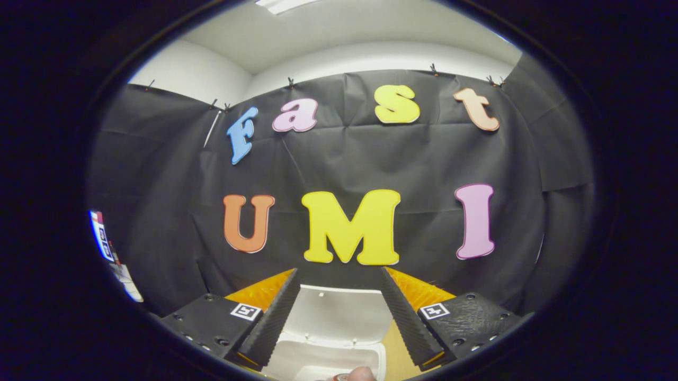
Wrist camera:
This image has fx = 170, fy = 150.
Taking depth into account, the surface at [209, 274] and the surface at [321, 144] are 41.1 inches apart.
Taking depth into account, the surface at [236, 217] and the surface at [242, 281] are 14.7 inches apart.
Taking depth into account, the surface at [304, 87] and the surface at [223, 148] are 24.0 inches apart.
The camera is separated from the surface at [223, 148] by 30.3 inches.
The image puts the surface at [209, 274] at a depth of 26.5 inches.
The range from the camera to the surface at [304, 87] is 28.4 inches.
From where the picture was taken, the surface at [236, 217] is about 26.8 inches away.
